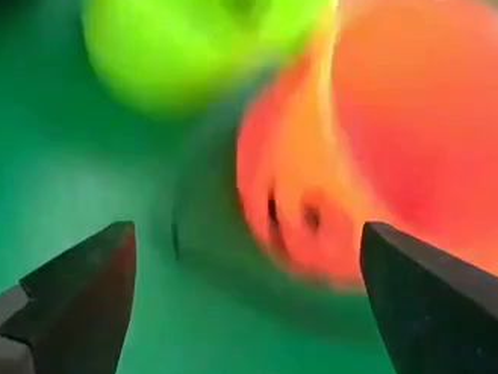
- the orange bucket near column 417, row 140 horizontal side vs hand: Right.
- approach-axis distance from the gripper tips to the orange bucket near column 417, row 140: 25.1 cm.
